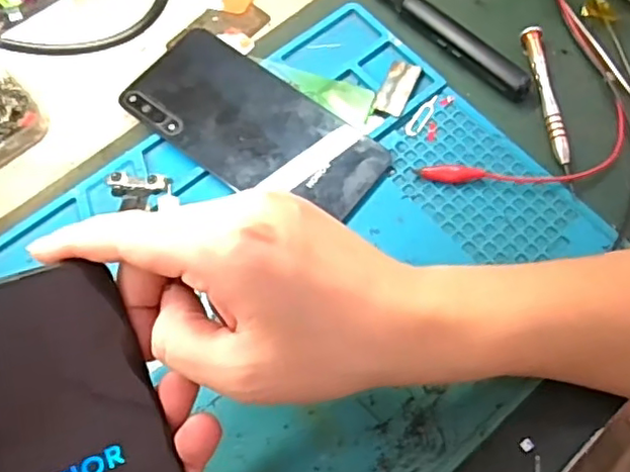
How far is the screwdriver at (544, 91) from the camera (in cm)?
37.2
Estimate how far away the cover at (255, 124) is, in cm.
36.4
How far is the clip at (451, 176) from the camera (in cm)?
35.2
